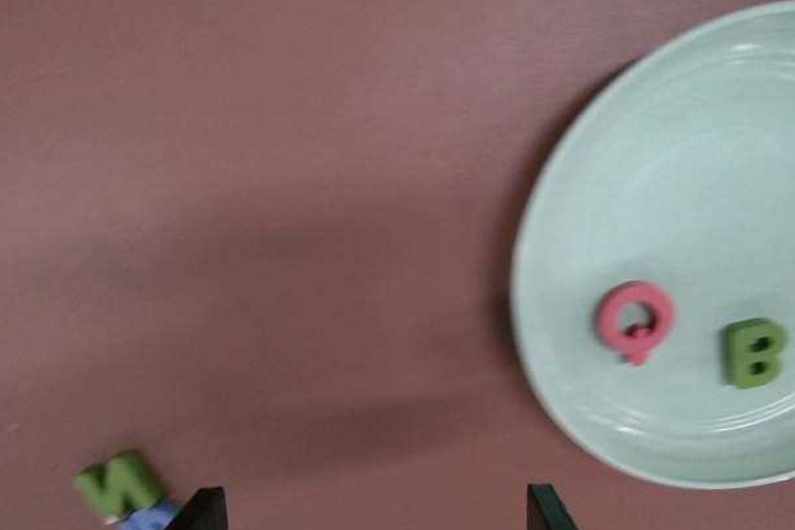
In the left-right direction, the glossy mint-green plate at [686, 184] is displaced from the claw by 12.9cm to the right.
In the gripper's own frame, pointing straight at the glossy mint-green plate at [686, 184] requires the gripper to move up.
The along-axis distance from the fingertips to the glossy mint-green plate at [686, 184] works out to 6.2cm.
